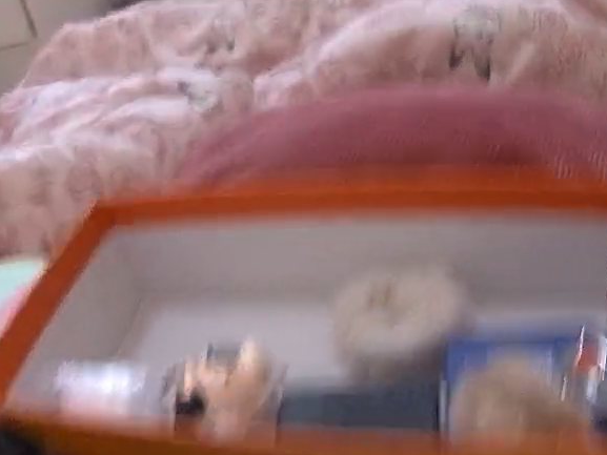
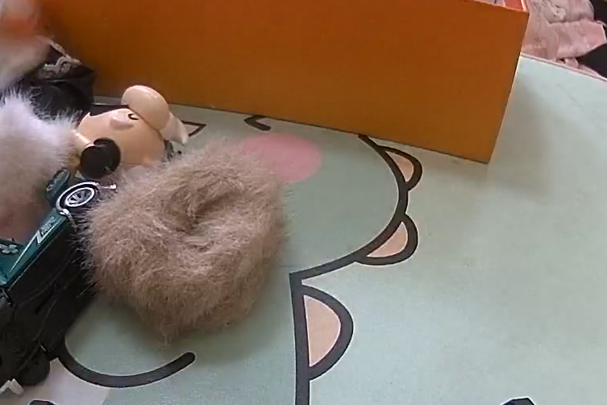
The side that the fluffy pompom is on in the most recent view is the left.
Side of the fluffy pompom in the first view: right.
